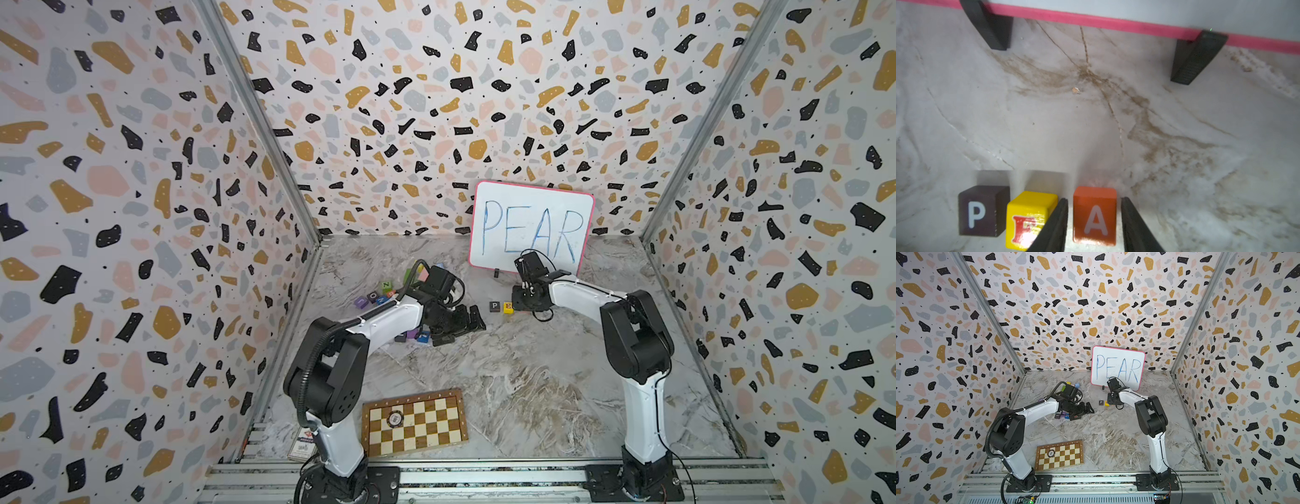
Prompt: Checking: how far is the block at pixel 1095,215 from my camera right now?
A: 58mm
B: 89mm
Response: B

